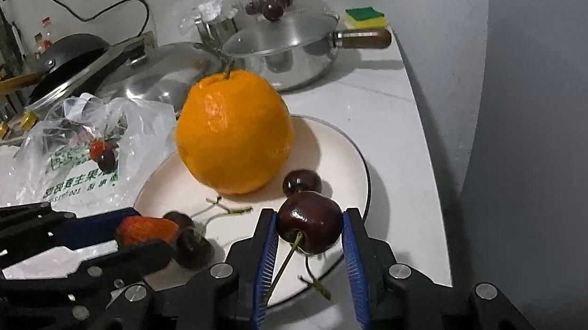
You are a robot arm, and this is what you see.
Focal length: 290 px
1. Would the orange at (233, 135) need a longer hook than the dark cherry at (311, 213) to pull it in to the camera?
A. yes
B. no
A. yes
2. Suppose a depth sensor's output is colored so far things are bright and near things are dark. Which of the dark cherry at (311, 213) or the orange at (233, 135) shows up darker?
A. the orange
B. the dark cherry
B. the dark cherry
